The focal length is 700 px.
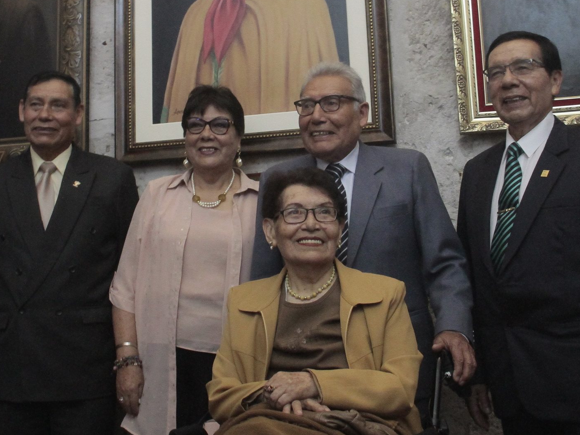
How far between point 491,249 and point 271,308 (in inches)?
31.0

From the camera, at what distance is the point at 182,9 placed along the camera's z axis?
348 centimetres

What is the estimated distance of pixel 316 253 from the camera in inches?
84.2

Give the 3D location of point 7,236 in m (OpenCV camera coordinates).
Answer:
(-1.15, 0.08, 2.80)

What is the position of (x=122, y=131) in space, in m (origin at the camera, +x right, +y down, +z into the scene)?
(-0.84, -0.43, 3.45)

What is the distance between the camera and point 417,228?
97.2 inches

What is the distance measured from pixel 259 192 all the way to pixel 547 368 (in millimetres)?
1080

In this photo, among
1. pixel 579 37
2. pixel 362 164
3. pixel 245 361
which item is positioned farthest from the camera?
pixel 579 37

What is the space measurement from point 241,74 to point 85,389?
162cm

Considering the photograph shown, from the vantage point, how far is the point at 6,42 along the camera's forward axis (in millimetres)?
3623

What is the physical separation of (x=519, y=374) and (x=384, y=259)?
21.3 inches

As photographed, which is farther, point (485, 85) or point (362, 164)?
point (485, 85)

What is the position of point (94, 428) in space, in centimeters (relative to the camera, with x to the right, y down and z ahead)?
(-76, 81, 271)

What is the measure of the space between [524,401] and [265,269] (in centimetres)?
92

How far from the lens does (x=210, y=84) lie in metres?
3.43

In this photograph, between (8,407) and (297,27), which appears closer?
(8,407)

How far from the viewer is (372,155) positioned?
2.57 meters

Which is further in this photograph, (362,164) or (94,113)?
(94,113)

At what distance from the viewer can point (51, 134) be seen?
2.89 meters

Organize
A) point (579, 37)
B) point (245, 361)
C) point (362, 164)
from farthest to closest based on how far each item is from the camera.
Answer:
point (579, 37) → point (362, 164) → point (245, 361)

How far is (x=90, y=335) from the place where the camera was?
274cm

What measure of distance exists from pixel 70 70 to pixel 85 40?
176mm

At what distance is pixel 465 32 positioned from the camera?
3189 mm
